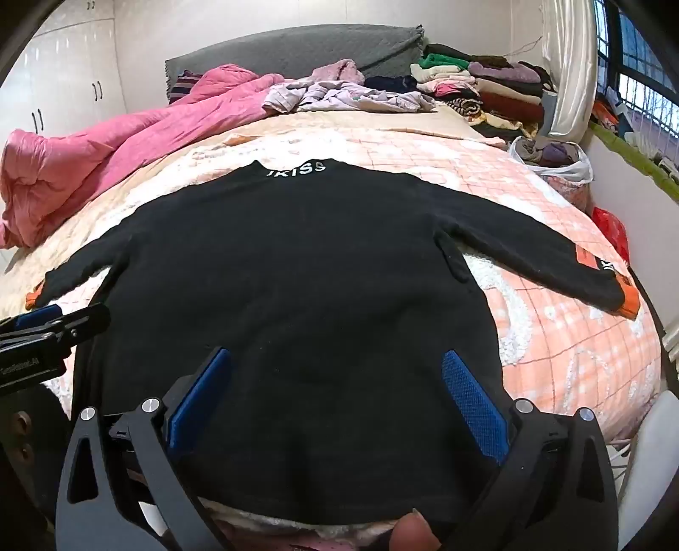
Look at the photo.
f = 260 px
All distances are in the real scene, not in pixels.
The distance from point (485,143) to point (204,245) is thirty inches.
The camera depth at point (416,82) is fifty-seven inches.
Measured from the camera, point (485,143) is twenty-three inches away.
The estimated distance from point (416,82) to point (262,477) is eighty-four inches.
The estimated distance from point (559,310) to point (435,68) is sixty-nine inches.
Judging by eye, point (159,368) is seven inches from the camera.
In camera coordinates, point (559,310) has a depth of eight inches.
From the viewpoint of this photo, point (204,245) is ten inches away.
